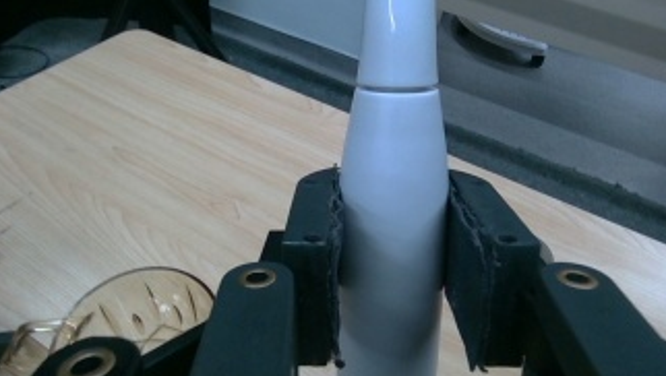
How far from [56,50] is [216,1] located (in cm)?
58.4

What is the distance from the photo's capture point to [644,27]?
1.112 metres

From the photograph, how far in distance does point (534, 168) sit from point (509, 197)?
1035 millimetres

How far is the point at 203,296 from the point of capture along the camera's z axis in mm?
242

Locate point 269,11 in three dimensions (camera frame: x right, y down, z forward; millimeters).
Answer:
(-228, -647, 1634)

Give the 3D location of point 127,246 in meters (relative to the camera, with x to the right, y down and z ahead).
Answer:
(-0.166, 0.048, 0.372)

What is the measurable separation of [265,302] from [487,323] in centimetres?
3.8

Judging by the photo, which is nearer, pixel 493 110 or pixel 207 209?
pixel 207 209

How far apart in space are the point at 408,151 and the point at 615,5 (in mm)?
1334

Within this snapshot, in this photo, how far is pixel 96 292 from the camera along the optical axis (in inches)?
9.21

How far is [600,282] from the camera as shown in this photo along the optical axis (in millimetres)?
67

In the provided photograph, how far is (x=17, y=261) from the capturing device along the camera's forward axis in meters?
0.358

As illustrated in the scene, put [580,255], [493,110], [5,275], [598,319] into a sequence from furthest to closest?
1. [493,110]
2. [580,255]
3. [5,275]
4. [598,319]

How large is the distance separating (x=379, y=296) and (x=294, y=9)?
5.323 ft

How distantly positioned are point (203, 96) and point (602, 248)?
0.439 m

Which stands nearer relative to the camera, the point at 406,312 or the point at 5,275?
the point at 406,312

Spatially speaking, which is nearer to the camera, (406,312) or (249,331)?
(249,331)

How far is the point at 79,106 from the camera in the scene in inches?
19.10

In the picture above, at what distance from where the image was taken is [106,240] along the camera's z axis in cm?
37.5

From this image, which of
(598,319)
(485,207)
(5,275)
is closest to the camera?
(598,319)

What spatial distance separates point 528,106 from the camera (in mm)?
1585

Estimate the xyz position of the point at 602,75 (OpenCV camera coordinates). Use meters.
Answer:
(1.105, -0.461, 1.774)

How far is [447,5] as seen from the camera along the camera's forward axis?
133.3 centimetres
